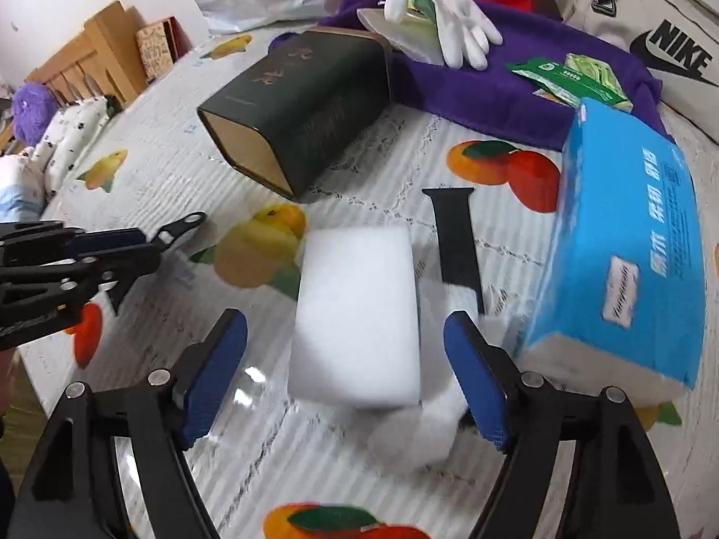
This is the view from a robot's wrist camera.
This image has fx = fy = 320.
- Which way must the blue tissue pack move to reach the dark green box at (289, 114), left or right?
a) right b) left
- b
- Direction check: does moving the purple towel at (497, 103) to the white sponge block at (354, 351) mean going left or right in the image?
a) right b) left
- b
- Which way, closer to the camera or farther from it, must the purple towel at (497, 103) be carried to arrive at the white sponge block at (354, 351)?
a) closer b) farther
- a
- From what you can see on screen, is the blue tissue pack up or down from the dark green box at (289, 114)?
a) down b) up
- a
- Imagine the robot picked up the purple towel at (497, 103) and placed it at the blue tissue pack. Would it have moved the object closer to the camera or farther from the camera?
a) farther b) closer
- b
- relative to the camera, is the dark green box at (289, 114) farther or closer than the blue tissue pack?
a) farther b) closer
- a
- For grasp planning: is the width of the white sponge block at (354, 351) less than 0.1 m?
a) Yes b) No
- a
